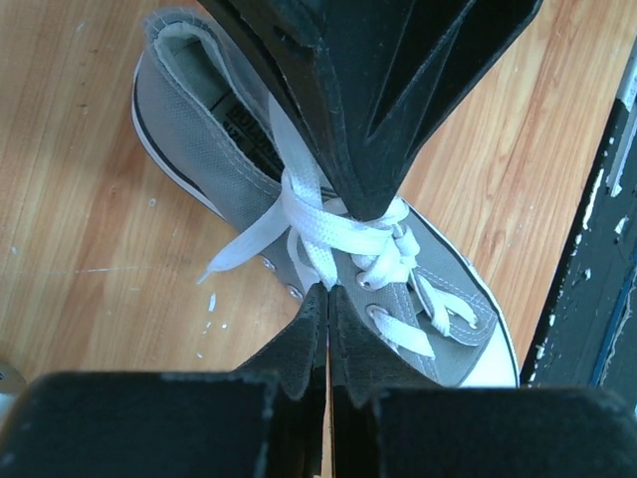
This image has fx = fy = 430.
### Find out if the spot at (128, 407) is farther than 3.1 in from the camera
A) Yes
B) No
B

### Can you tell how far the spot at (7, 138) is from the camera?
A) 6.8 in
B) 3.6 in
A

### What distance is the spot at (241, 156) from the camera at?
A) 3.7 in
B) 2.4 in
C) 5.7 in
C

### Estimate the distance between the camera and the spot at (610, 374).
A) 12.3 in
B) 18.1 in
A

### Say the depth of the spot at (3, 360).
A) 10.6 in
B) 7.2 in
B

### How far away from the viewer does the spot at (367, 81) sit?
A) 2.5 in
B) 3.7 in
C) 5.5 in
B

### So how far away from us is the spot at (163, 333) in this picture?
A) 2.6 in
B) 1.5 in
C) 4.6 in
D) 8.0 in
D

